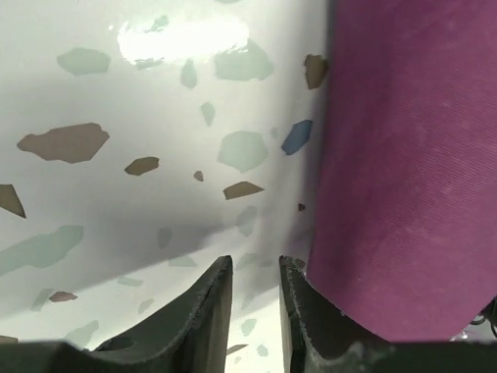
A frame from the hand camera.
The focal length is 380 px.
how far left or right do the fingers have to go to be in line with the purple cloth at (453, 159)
62 mm to the right

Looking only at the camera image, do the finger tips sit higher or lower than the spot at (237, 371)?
higher

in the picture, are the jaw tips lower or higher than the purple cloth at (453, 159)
lower

